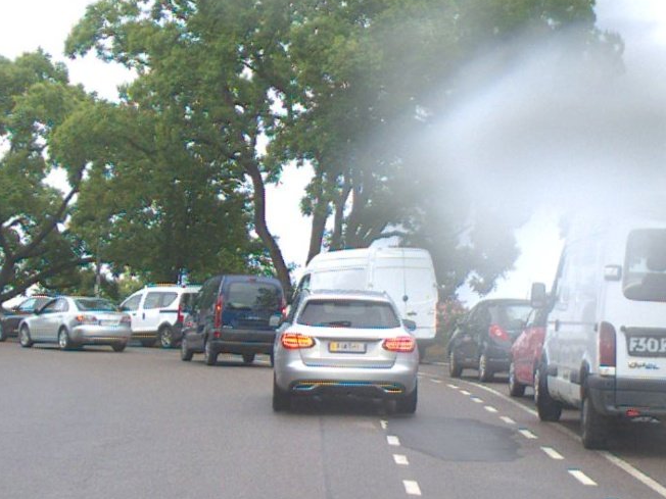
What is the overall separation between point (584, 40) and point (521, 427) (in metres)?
30.1

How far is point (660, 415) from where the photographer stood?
15530mm

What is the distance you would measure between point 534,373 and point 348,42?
68.5 feet

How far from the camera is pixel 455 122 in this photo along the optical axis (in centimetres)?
5187

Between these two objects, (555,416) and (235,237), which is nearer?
(555,416)

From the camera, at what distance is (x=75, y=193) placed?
62.7 meters

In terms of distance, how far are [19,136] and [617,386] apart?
4583 centimetres

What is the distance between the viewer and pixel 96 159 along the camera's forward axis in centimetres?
5021

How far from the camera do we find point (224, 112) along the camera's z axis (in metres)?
49.4

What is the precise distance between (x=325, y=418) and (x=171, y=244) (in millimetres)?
38094

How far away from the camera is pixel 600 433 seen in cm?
1600

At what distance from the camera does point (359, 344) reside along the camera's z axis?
19166 millimetres

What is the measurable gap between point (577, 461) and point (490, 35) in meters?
30.8

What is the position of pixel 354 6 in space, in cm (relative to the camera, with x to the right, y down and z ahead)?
(58, -616, 4393)

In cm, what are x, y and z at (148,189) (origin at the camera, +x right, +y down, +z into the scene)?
(-620, -194, 5592)

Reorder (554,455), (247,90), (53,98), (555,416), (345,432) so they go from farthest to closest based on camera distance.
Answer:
(53,98)
(247,90)
(555,416)
(345,432)
(554,455)

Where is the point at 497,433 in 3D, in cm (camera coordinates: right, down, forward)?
(175, 185, 1737)

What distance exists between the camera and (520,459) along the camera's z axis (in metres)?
14.7

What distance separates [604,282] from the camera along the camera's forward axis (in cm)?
1582

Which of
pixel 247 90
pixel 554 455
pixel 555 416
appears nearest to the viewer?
pixel 554 455

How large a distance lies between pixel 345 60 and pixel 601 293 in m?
27.6

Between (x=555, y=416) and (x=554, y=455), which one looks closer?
(x=554, y=455)

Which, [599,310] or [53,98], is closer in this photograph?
[599,310]
